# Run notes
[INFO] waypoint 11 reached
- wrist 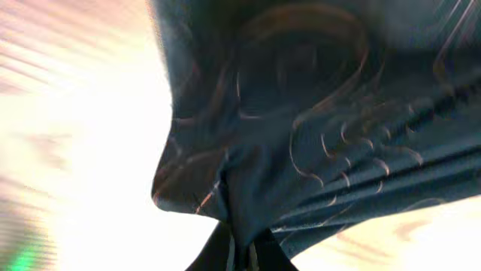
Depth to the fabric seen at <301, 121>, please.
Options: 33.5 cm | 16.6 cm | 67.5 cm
16.6 cm
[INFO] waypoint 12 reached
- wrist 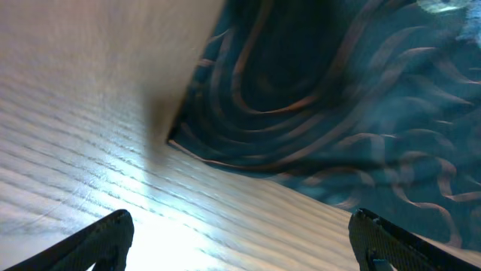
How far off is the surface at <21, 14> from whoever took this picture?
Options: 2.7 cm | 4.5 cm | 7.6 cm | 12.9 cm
12.9 cm
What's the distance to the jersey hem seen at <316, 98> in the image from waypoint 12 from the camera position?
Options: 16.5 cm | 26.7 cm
16.5 cm
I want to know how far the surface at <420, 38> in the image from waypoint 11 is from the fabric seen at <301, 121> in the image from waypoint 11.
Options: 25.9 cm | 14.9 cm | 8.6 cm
8.6 cm
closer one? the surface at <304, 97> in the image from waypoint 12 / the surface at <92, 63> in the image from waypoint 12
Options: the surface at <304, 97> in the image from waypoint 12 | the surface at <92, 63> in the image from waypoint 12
the surface at <92, 63> in the image from waypoint 12
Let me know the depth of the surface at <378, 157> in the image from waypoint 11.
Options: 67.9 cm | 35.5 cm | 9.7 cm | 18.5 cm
18.5 cm
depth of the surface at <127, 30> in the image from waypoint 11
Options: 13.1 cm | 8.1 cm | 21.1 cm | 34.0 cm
13.1 cm
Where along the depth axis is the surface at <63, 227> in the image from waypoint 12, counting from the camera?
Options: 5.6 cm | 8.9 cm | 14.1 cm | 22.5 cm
14.1 cm
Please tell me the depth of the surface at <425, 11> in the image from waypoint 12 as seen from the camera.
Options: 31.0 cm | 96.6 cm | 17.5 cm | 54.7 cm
17.5 cm
